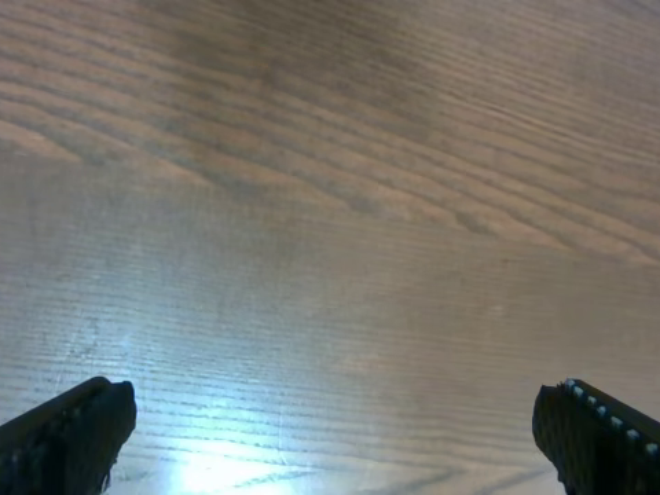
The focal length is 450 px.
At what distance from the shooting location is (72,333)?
261mm

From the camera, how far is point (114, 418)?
95mm

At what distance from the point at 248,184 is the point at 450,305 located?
16.7 centimetres

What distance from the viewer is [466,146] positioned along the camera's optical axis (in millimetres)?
317

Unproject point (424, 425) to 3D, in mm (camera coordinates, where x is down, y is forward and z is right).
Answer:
(131, 326, 69)

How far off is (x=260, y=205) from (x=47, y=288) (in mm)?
130

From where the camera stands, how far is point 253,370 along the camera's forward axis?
11.42 inches

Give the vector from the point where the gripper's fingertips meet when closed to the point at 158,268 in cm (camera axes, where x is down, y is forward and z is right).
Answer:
(-2.1, 17.5, -10.4)

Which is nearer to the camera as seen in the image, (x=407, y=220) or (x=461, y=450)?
(x=407, y=220)

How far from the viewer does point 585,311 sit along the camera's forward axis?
35.7cm

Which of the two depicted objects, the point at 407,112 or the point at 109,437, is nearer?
the point at 109,437

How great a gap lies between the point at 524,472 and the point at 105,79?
0.409 m

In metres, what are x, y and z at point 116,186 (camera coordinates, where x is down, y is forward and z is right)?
(-0.036, 0.260, -0.124)

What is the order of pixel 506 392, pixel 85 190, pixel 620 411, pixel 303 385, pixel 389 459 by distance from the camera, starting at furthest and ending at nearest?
pixel 506 392
pixel 389 459
pixel 303 385
pixel 85 190
pixel 620 411

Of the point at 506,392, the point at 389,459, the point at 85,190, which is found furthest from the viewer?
the point at 506,392

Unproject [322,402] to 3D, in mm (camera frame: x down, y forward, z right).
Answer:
(105, 304, -5)

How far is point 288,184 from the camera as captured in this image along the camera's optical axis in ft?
0.939

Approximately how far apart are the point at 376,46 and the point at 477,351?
0.229 m

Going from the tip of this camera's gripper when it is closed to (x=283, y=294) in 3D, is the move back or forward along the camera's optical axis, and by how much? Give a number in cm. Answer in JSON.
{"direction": "forward", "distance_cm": 19.6}

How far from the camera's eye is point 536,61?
327 millimetres

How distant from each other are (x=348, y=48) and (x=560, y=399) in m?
0.256

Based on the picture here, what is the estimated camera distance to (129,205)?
26.3 centimetres

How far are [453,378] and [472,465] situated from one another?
7.4 cm

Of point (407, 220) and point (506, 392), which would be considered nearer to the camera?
point (407, 220)

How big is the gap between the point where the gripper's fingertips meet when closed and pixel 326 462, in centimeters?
24.3

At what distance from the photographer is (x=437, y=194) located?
0.314 m

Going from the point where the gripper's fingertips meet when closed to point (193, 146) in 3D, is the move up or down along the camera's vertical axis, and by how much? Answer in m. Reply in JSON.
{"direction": "up", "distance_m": 0.095}
